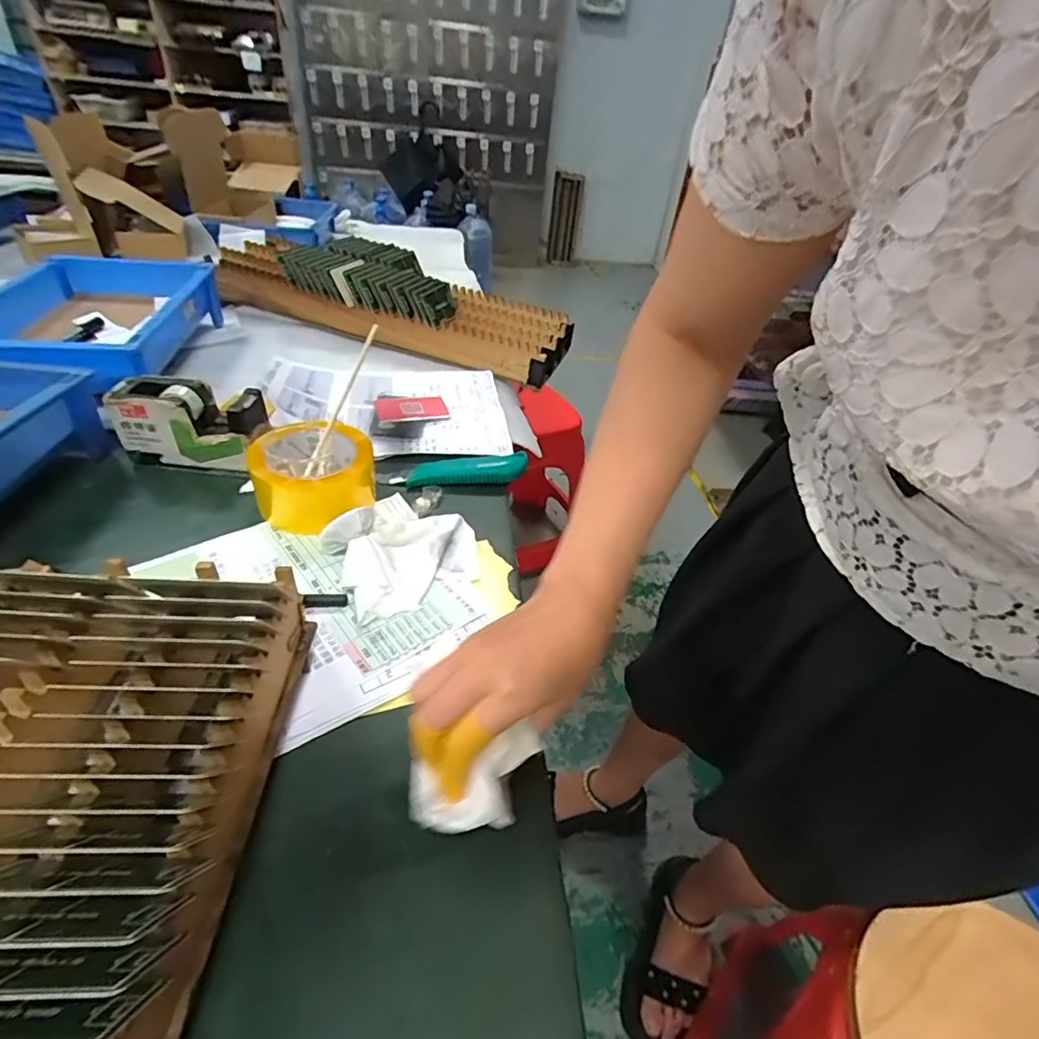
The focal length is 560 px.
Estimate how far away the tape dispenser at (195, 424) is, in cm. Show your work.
Opposite edges: (102, 406), (268, 428)
Physical size ≈ 17.1 cm
Apparent size = √((268 − 102)² + (428 − 406)²) = 167 px
Depth = focal length × physical size ÷ apparent size = 560 × 17.1 ÷ 167 = 57.3 cm
